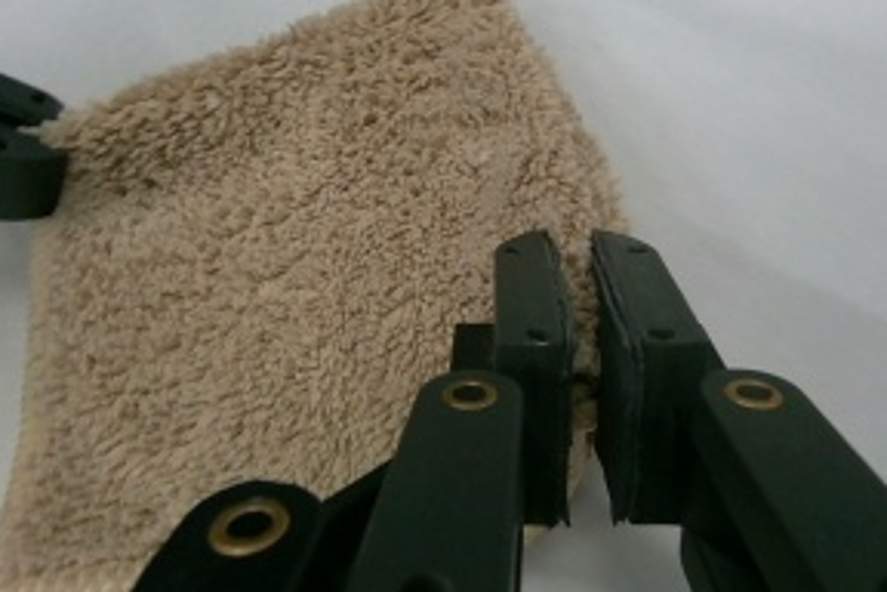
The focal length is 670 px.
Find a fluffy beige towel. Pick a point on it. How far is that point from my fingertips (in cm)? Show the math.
Where the fingertips would meet: pixel (563, 282), depth ≈ 11.2 cm
Fluffy beige towel: pixel (306, 180), depth ≈ 15.6 cm
Forward = object depth − fingertip depth = 15.6 − 11.2 = 4.4 cm
Right of the fingertips ≈ -5.6 cm
Down from the fingertips ≈ -2.1 cm
Straight-line distance = √(forward² + right² + down²) = √(4.4² + (-5.6)² + (-2.1)²) = 7.4 cm
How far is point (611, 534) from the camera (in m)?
0.117
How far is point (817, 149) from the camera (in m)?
0.146
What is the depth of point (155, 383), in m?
0.126
